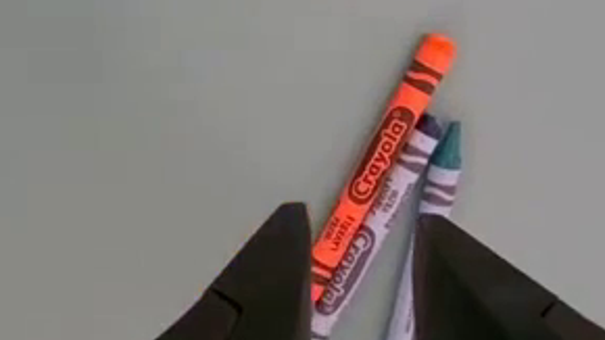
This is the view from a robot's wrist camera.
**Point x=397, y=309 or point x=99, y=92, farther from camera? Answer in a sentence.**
Point x=397, y=309 is the more distant one.

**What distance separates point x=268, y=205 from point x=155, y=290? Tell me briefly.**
About 4.1 cm, straight-line.

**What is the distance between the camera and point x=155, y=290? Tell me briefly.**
Somewhere near 19.7 cm.

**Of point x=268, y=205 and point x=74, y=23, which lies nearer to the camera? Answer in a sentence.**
I'd say point x=74, y=23.

